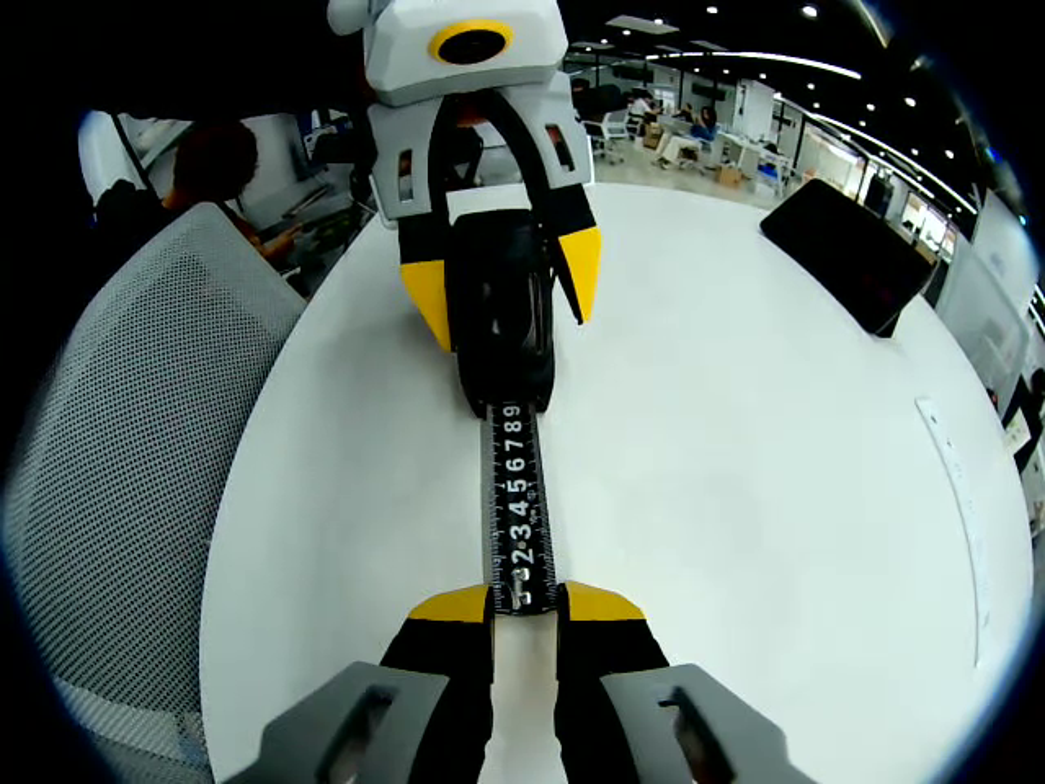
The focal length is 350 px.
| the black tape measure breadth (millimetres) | 22 |
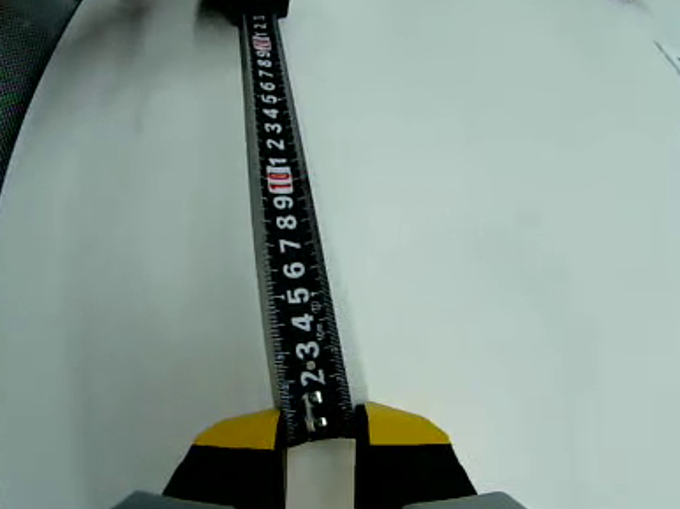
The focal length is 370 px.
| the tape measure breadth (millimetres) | 24 |
